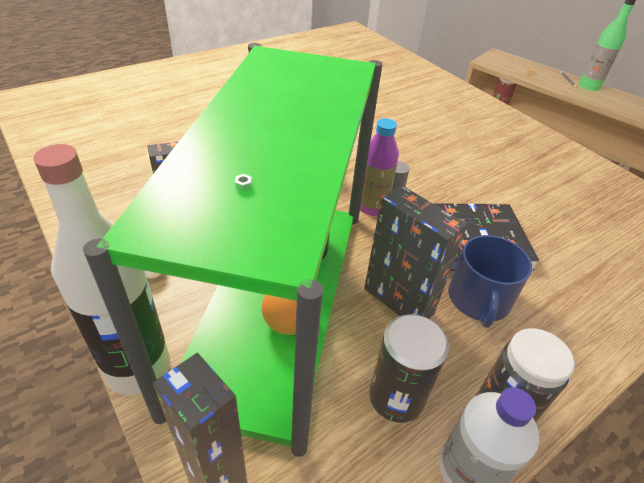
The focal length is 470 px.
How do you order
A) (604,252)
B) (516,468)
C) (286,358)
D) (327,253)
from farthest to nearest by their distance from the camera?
1. (604,252)
2. (327,253)
3. (286,358)
4. (516,468)

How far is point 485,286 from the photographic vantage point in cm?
60.7

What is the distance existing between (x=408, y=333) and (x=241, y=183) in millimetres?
227

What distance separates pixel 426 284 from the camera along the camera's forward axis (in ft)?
1.893

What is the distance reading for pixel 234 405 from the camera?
0.338 meters

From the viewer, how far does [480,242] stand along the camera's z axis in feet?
2.182

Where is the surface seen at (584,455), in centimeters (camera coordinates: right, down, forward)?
(81.3, 66.1, 146.6)

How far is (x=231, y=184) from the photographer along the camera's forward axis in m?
0.403

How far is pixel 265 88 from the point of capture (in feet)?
1.741

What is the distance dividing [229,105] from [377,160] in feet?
0.942

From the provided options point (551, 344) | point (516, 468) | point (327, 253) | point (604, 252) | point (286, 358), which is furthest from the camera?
point (604, 252)

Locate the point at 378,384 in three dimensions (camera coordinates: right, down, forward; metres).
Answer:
(0.061, 0.155, 0.513)

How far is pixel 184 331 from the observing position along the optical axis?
60.9cm

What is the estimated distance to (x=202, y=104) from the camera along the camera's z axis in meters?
1.027

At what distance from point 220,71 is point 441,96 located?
53.3 cm

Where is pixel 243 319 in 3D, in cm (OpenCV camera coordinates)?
(-10.1, 10.0, 60.9)

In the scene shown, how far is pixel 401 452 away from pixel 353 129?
34.9 cm

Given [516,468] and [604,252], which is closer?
[516,468]

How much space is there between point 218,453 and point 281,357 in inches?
8.37

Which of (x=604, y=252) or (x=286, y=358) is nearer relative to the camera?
(x=286, y=358)

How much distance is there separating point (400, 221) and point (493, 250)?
0.195 metres

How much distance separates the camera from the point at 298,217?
378 millimetres
